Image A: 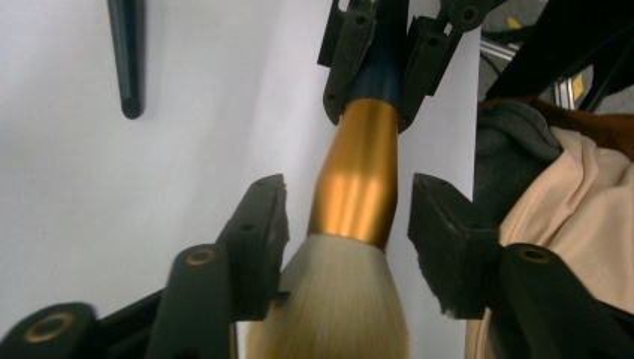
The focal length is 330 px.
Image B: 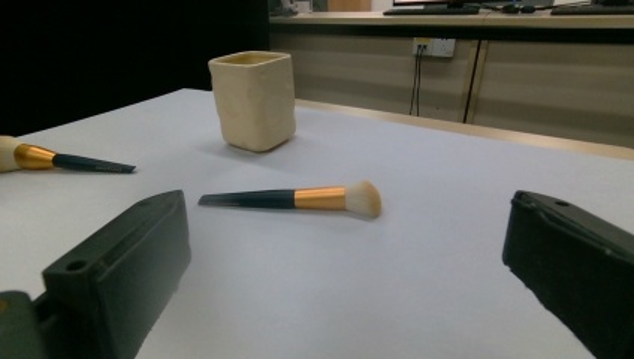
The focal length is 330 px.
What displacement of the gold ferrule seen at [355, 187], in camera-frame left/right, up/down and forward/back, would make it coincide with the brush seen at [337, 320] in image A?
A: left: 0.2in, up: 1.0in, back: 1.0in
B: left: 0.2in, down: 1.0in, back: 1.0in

B: left: 0.2in, down: 1.0in, back: 1.0in

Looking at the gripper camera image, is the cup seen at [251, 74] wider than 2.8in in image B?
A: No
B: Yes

B: Yes

